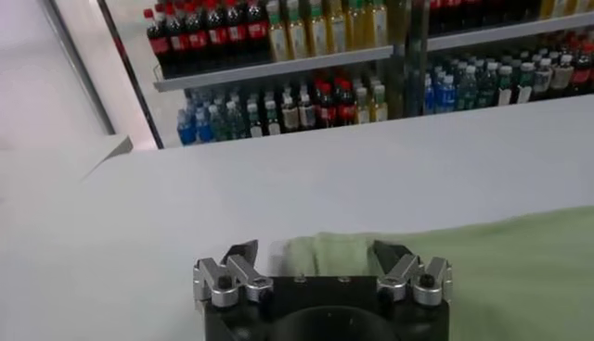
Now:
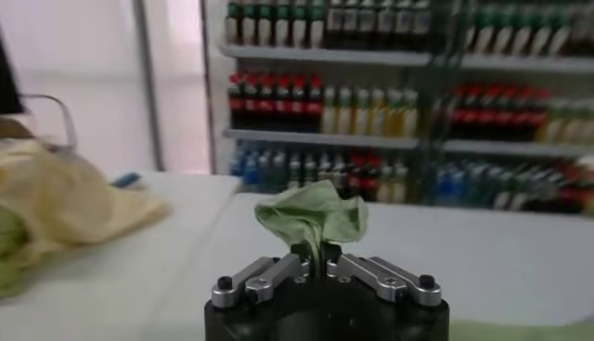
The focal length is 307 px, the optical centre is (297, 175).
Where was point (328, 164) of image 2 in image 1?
[290, 99]
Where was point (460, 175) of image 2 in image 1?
[451, 80]
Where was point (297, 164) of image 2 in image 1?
[254, 106]
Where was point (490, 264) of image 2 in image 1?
[508, 208]
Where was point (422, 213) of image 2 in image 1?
[388, 137]
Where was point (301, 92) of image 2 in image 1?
[236, 13]
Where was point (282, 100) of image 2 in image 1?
[215, 28]
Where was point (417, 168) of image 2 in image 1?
[397, 82]
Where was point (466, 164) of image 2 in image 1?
[456, 65]
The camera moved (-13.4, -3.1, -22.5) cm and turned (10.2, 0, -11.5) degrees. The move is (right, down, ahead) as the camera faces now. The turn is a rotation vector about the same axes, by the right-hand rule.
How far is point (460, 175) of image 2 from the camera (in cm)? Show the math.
Same point in image 1: (451, 80)
Lens distortion: small
Corrected for the turn = (451, 80) rotated by (-10.2, 0, 11.5) degrees = (457, 168)
Shift in y = 168 - 175 = -7 px, too small to triangulate
Depth by eye: about 143.9 cm
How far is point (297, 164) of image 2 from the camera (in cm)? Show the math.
Same point in image 1: (254, 106)
Lens distortion: small
Corrected for the turn = (254, 106) rotated by (-10.2, 0, 11.5) degrees = (264, 154)
Shift in x = 264 - 297 = -33 px
Pixels from centre = 264 - 297 = -33 px
Depth = (focal length * move right - pixels from centre * move ahead) / shift = (307 * (-13.4) - (-33) * (-22.5)) / (-33) = (-4113.8 - 742.5) / (-33) = -4856.3 / (-33) = 147.2 cm
